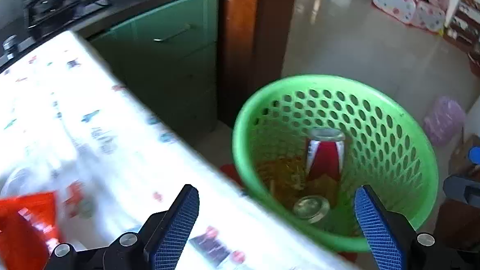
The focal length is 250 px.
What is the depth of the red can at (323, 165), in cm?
40.1
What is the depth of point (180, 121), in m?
0.954
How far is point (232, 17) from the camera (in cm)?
85.4
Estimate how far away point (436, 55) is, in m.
2.482
